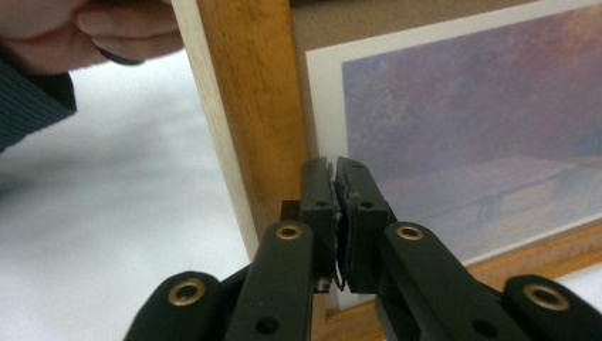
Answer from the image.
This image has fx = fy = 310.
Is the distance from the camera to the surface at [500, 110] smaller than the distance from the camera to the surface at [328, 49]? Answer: no
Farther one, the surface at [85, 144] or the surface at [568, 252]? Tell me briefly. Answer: It would be the surface at [85, 144].
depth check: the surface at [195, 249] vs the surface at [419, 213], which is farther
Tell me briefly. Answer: the surface at [195, 249]
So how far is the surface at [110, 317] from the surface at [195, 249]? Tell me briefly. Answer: That's roughly 6.1 centimeters.
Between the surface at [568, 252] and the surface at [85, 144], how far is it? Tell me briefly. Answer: approx 36.6 centimeters
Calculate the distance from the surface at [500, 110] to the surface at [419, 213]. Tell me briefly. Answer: Best guess: 5.6 centimeters.
